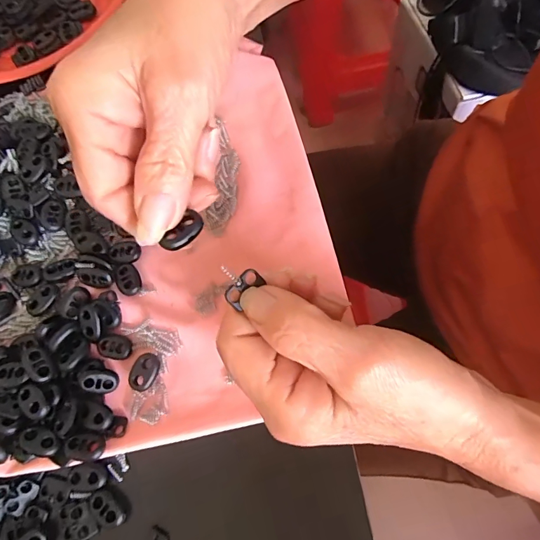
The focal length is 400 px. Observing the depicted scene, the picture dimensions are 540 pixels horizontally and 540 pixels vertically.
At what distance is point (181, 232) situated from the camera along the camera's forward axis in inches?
6.91

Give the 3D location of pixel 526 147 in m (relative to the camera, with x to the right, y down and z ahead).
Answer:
(0.172, -0.082, 0.268)

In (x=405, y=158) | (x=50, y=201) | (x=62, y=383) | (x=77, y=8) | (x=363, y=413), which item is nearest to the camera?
(x=363, y=413)

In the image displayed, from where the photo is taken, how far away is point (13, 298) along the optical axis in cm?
25.5

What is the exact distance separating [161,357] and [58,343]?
6.0 cm

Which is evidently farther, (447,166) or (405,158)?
(405,158)

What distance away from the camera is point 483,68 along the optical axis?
23.39 inches

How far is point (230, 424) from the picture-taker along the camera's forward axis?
0.220 meters

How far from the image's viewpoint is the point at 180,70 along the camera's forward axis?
0.152 meters

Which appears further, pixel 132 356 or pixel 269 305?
pixel 132 356

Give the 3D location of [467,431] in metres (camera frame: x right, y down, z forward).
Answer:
(0.080, 0.066, 0.162)

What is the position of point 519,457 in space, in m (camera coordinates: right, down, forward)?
(0.101, 0.076, 0.163)

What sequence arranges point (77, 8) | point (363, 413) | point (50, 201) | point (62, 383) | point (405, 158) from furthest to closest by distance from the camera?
point (405, 158), point (77, 8), point (50, 201), point (62, 383), point (363, 413)

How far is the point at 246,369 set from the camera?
0.162 meters

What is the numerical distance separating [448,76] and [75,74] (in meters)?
0.600

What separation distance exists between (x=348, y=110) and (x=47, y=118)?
0.940 metres

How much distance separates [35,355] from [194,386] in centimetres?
9.3

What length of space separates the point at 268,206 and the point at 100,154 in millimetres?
114

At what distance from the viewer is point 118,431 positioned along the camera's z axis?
8.89 inches

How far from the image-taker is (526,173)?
267mm

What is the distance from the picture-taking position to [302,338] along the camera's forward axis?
148 millimetres

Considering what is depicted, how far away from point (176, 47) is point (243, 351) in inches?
4.74

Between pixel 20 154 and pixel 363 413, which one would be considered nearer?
pixel 363 413
